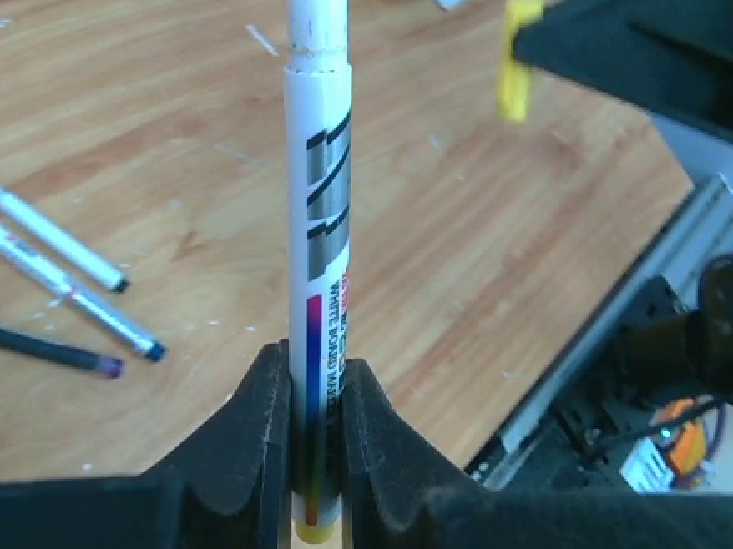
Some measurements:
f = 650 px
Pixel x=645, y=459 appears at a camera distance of 50.4 cm.
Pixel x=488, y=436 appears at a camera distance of 42.5 cm.
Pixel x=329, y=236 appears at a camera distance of 10.3 cm.
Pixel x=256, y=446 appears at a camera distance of 8.9 cm.
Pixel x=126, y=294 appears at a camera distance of 32.0 cm.
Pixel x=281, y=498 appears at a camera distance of 9.7 cm.
